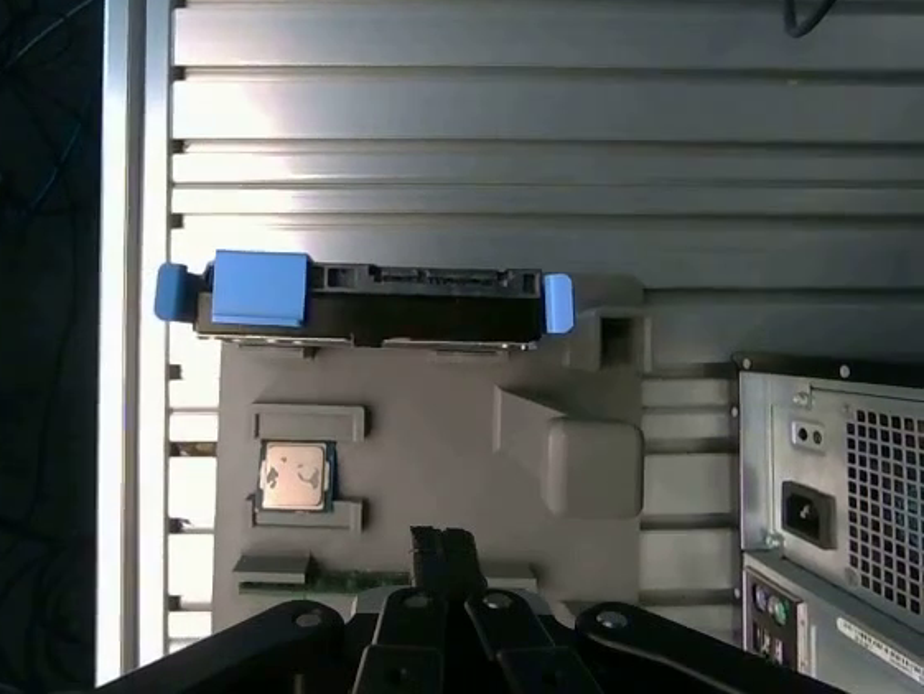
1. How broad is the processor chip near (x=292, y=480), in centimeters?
3.3 cm wide.
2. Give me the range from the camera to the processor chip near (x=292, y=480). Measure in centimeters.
Somewhere near 32.2 cm.
